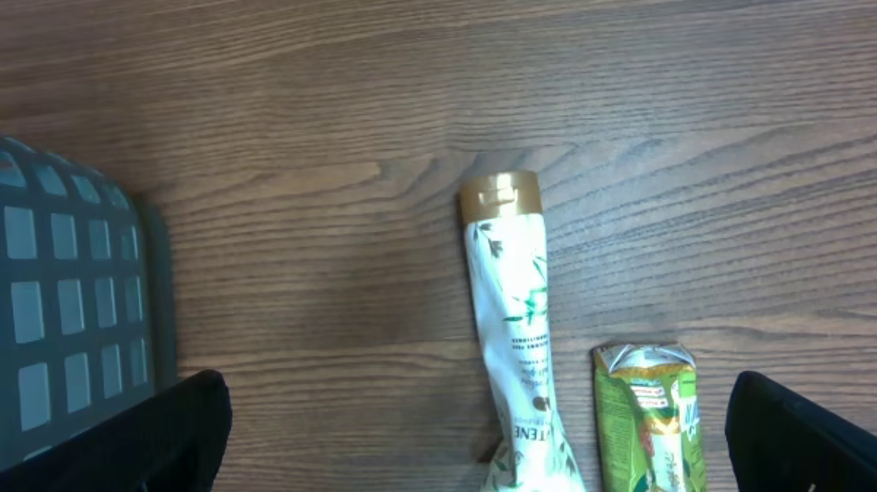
The lateral shift required before the jaws line up with the gold cap is 1.7cm right.
The tube at (534, 464) has a depth from the camera of 24.8cm.
The in-plane displacement between the gripper axis and the tube at (534, 464) amounts to 3.5cm right and 14.7cm down.
The approach-axis offset between the TCP and the gold cap is 17.9cm.
